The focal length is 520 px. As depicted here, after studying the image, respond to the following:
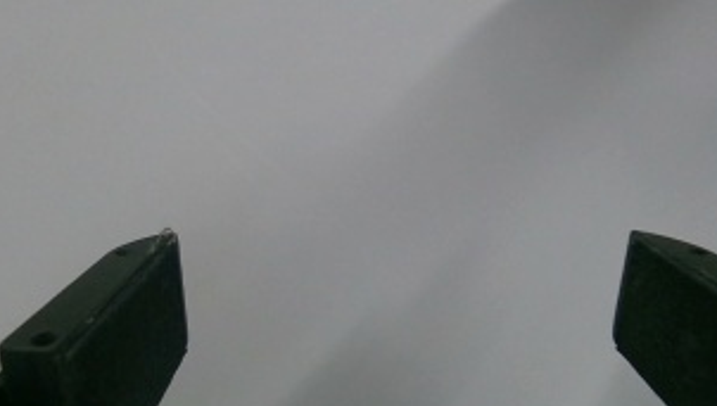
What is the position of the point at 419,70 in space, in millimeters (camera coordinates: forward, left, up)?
(220, -25, 56)

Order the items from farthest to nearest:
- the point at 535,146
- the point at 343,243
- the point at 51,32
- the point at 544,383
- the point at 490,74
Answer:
the point at 51,32 > the point at 490,74 > the point at 535,146 > the point at 343,243 > the point at 544,383

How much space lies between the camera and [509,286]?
0.516 feet

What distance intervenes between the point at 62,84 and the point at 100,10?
0.056 meters

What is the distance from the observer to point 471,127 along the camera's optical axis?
199 millimetres

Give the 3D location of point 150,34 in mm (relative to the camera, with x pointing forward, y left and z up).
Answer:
(248, 100, 81)

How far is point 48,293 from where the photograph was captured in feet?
0.540

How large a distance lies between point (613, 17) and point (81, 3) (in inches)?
10.25

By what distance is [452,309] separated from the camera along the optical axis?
0.153 m

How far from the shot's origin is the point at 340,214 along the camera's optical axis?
0.177 metres

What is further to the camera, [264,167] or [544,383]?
[264,167]

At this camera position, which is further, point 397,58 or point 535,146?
point 397,58

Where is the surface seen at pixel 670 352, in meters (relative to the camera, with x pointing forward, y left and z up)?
(0.085, -0.051, -0.025)

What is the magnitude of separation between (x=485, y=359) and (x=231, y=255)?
0.086 m

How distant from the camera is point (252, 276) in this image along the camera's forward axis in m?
0.165

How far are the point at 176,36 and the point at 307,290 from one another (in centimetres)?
15.4

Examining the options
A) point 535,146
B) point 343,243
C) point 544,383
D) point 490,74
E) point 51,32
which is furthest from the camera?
point 51,32

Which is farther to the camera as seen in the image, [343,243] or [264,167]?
[264,167]

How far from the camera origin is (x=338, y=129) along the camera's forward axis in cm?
20.2

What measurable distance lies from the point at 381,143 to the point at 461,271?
0.200 ft

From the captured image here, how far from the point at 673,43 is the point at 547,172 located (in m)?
0.092

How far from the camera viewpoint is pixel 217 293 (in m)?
0.162

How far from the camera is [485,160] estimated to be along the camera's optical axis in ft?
0.616
